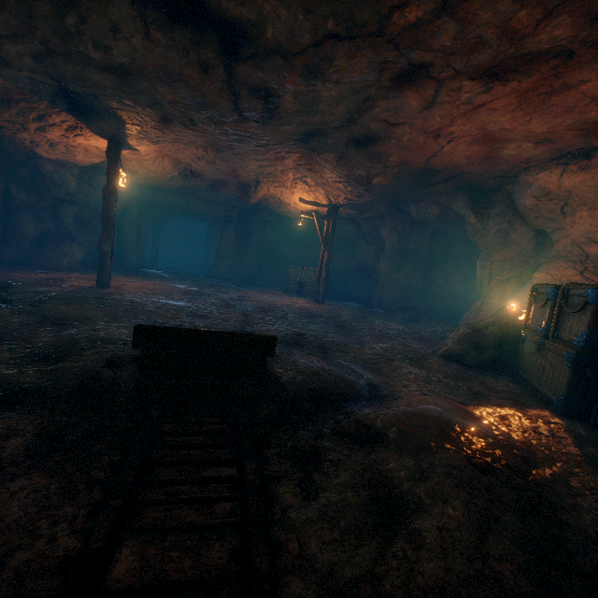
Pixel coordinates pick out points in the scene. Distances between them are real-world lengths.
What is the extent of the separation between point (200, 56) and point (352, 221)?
48.4 feet

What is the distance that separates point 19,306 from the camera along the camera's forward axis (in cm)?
552

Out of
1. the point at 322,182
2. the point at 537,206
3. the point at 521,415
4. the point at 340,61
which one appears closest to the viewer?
the point at 521,415

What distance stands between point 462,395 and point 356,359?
72.5 inches

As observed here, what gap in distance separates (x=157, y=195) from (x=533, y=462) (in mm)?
21460

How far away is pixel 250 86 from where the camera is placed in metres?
5.65

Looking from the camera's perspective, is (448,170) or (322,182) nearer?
(448,170)

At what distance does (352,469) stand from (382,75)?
5.90m

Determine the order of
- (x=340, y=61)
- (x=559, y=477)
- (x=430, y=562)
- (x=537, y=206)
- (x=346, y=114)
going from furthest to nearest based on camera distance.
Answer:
1. (x=537, y=206)
2. (x=346, y=114)
3. (x=340, y=61)
4. (x=559, y=477)
5. (x=430, y=562)

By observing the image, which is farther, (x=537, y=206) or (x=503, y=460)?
(x=537, y=206)

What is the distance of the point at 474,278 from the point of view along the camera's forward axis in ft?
59.3

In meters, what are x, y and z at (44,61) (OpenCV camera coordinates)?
(-4.69, -4.38, 5.50)

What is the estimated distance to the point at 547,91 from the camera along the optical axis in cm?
499

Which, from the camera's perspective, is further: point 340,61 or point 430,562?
point 340,61

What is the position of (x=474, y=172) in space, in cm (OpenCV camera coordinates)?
(536, -387, 914)

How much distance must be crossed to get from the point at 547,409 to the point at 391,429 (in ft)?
9.92

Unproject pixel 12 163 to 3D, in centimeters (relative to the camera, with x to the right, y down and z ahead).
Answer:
(-1178, -555, 1230)

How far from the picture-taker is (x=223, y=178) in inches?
535

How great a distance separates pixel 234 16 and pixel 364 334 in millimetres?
6848

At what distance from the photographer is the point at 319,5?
12.8 feet

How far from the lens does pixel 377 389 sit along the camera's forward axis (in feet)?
13.6

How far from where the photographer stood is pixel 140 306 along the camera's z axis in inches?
285

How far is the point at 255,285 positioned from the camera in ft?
70.1
